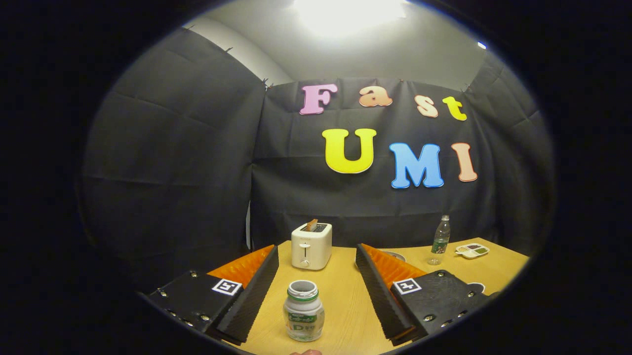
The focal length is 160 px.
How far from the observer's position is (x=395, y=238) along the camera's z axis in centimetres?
74.5

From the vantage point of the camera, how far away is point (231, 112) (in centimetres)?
76.1

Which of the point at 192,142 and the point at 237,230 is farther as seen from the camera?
the point at 237,230

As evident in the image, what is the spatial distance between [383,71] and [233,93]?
1.899 metres

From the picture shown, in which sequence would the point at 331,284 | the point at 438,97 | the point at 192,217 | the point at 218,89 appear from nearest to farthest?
1. the point at 331,284
2. the point at 192,217
3. the point at 218,89
4. the point at 438,97

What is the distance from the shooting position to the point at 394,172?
2.608 feet

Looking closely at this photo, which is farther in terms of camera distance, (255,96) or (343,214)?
(255,96)

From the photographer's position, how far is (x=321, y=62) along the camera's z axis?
154.8 centimetres

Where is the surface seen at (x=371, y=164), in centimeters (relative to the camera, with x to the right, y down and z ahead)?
(26.2, -11.9, 82.4)

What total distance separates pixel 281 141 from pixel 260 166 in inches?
8.74

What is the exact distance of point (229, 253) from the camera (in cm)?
71.9

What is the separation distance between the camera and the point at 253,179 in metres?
0.933

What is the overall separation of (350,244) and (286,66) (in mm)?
2525

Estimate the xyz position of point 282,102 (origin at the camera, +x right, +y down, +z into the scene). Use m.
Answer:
(-0.282, -0.664, 0.994)

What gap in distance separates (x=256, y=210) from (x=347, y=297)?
2.537 ft

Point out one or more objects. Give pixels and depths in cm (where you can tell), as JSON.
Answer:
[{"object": "clear water bottle", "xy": [439, 241]}, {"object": "divided tray", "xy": [472, 250]}, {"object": "small open-topped bottle", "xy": [303, 311]}, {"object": "white toaster", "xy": [311, 245], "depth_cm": 47.1}, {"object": "round dish", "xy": [395, 255]}, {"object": "wooden table", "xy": [345, 291], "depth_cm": 34.0}]

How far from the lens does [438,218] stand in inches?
27.91

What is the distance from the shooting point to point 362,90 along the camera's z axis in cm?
90.2
